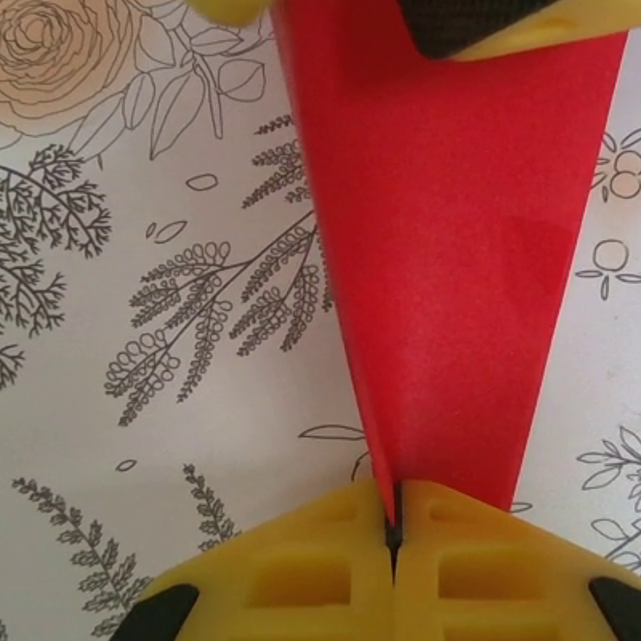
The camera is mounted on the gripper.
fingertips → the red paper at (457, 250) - 1.6 in
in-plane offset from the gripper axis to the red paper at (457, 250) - right 0.4 in, then up 1.3 in
